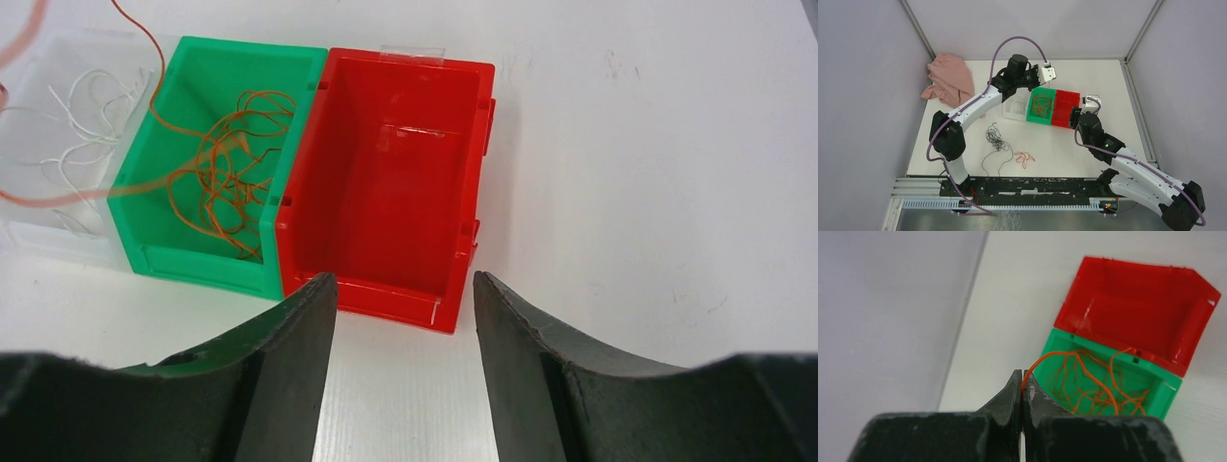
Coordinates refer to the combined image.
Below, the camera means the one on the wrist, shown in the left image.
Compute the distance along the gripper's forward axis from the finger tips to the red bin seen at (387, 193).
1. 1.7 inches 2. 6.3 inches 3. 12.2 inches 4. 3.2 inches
2. 6.3 inches

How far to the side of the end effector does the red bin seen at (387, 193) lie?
left: 0.6 inches

